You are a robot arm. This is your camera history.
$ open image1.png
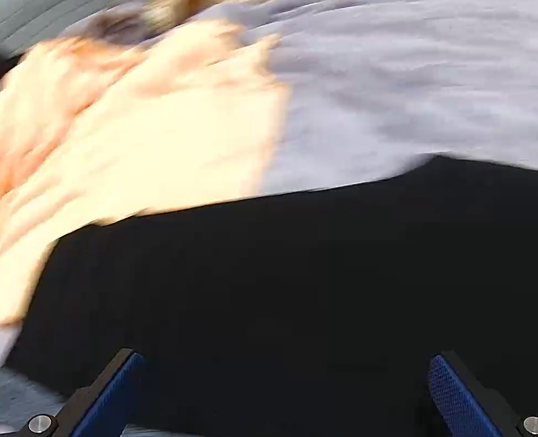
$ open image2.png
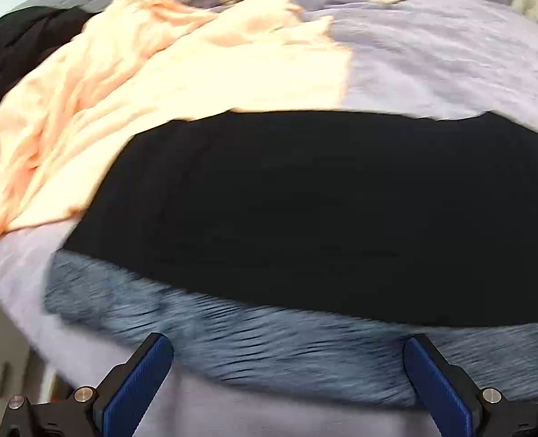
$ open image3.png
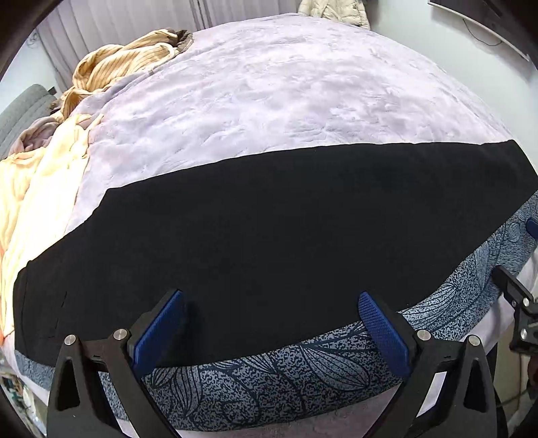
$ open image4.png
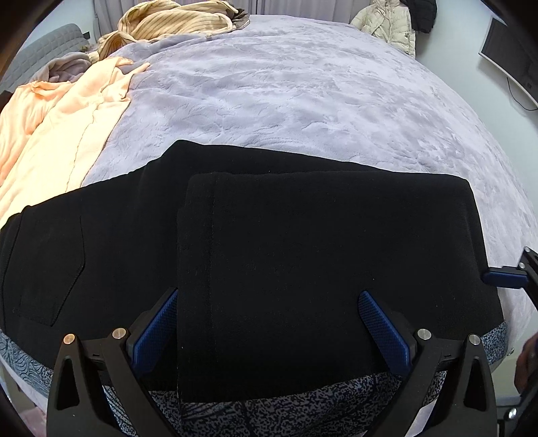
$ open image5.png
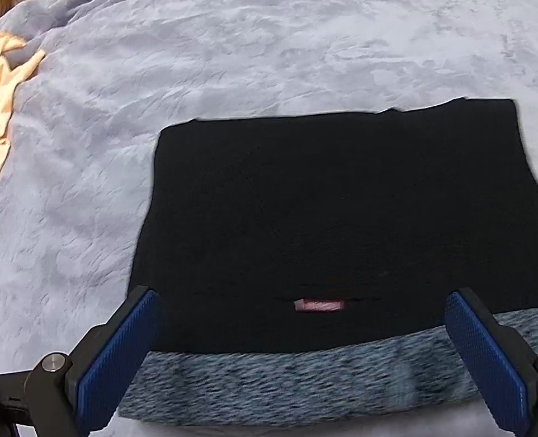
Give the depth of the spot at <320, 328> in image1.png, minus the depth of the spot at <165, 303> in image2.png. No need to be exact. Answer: 1 inch
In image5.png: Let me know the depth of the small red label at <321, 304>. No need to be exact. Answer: 6 inches
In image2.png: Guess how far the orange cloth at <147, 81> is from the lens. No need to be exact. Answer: 15 inches
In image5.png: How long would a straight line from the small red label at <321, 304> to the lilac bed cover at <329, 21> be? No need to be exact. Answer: 14 inches
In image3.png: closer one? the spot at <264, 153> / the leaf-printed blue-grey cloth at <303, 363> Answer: the leaf-printed blue-grey cloth at <303, 363>
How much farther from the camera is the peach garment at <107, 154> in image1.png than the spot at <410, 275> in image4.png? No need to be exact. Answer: 10 inches
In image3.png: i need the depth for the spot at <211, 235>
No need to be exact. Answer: 5 inches
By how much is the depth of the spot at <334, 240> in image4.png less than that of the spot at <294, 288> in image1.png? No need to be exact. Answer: 2 inches
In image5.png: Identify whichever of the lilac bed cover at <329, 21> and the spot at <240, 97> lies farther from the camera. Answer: the lilac bed cover at <329, 21>
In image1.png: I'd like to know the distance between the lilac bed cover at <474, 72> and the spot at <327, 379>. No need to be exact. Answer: 14 inches
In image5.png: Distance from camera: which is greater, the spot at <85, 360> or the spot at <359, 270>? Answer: the spot at <359, 270>
